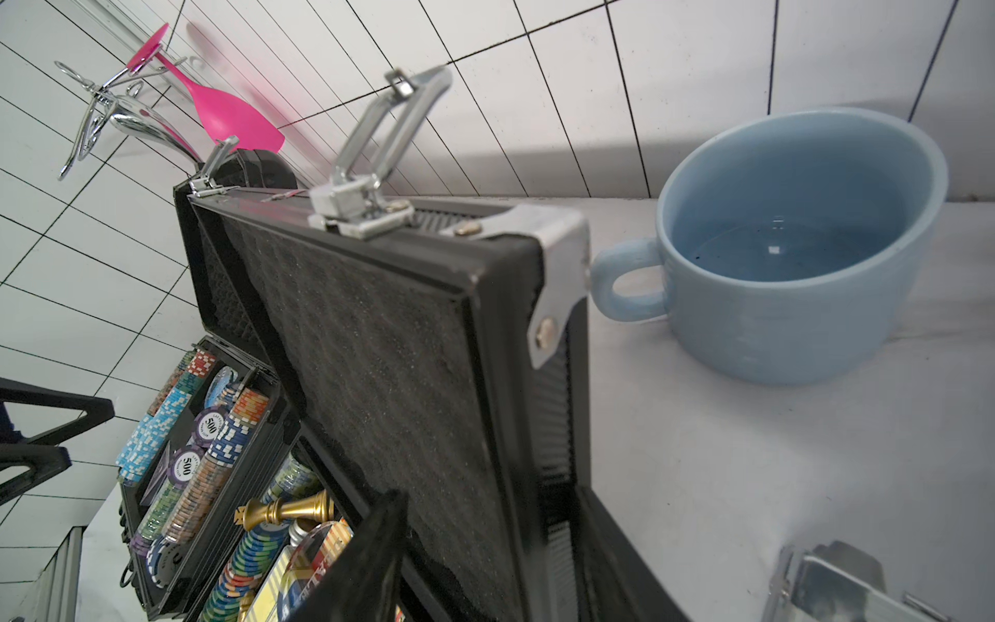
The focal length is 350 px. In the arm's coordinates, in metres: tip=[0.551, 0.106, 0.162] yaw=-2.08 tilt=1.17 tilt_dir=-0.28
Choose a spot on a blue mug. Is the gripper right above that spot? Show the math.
Blue mug: pixel (799, 206)
Spot straight below the gripper: (605, 552)
Gap right in the image ≈ 0.139 m
Gap up in the image ≈ 0.133 m
Image right, in the arm's axes = (cos(yaw), sin(yaw)) = (cos(-2.08), sin(-2.08)) = (-0.487, -0.873)
Image up, in the arm's axes = (-sin(yaw), cos(yaw)) = (0.873, -0.487)
Move = gap right · image right + gap up · image up = 0.139 · (-0.487, -0.873) + 0.133 · (0.873, -0.487) = (0.048, -0.186) m
New position = tip + move = (0.551, 0.106) + (0.048, -0.186) = (0.599, -0.080) m
Length of the move = √(0.048² + (-0.186)²) = 0.192 m
Lined up (within 0.02 m)? 0.192 ≥ 0.02, so no
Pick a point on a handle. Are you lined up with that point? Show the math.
Handle: pixel (630, 255)
Spot straight below the gripper: (605, 552)
Gap right in the image ≈ 0.055 m
Gap up in the image ≈ 0.114 m
Image right, in the arm's axes = (cos(yaw), sin(yaw)) = (cos(-2.08), sin(-2.08)) = (-0.487, -0.873)
Image up, in the arm's axes = (-sin(yaw), cos(yaw)) = (0.873, -0.487)
Move = gap right · image right + gap up · image up = 0.055 · (-0.487, -0.873) + 0.114 · (0.873, -0.487) = (0.073, -0.104) m
New position = tip + move = (0.551, 0.106) + (0.073, -0.104) = (0.624, 0.002) m
Length of the move = √(0.073² + (-0.104)²) = 0.127 m
Lined up (within 0.02 m)? 0.127 ≥ 0.02, so no
